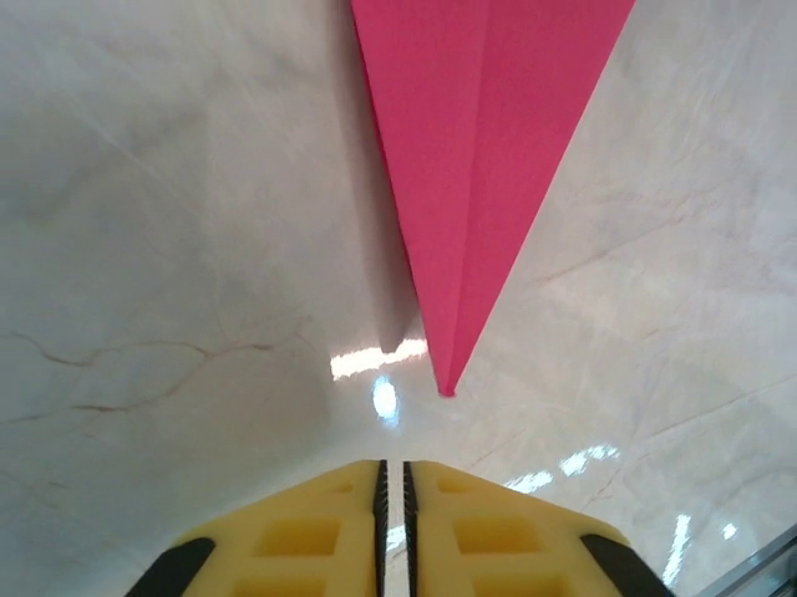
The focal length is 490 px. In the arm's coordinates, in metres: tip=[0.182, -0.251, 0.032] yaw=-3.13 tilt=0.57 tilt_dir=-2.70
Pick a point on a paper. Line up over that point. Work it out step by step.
Paper: pixel (482, 83)
Going straight down, the gripper lands at: (355, 445)
Error right in the image ≈ 0.026 m
Error up in the image ≈ 0.076 m
Image right, in the arm's axes = (cos(yaw), sin(yaw)) = (cos(-3.13), sin(-3.13)) = (-1.000, -0.012)
Image up, in the arm's axes = (-sin(yaw), cos(yaw)) = (0.012, -1.000)
Move = error right × image right + error up × image up = 0.026 × (-1.000, -0.012) + 0.076 × (0.012, -1.000) = (-0.025, -0.076) m
New position = tip + move = (0.182, -0.251) + (-0.025, -0.076) = (0.157, -0.327) m
Distance to move = √((-0.025)² + (-0.076)²) = 0.080 m
Already lined up (within 0.02 m)? 0.080 ≥ 0.02, so no
